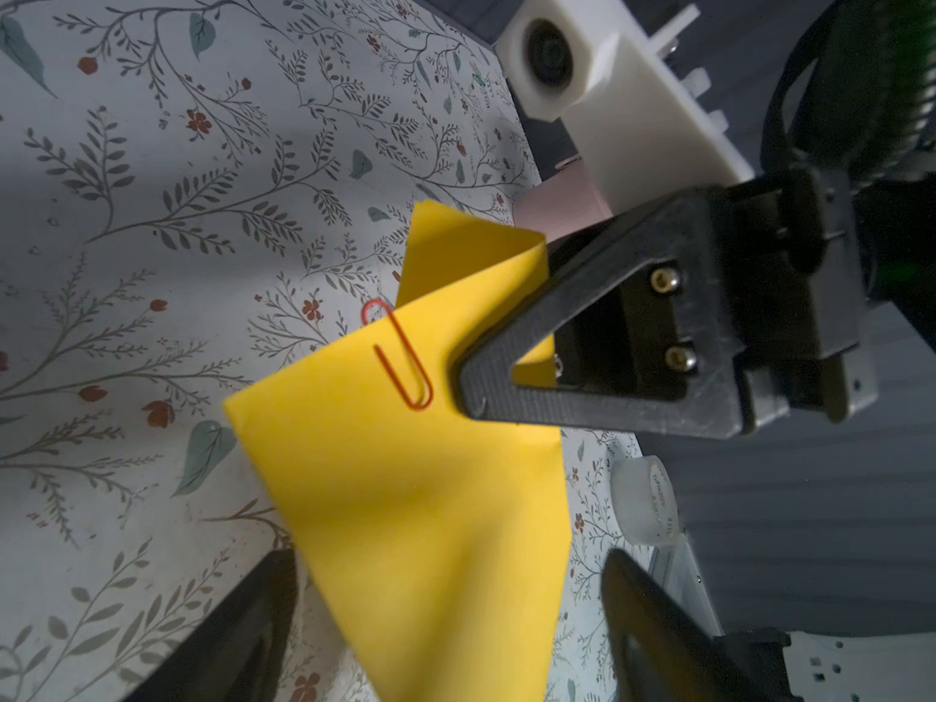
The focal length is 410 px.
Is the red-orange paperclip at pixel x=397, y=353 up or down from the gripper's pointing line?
up

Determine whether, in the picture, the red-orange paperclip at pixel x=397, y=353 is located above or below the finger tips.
above

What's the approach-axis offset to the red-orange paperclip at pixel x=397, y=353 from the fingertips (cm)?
~2.3 cm

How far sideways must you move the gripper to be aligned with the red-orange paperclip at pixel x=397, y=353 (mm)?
11 mm left

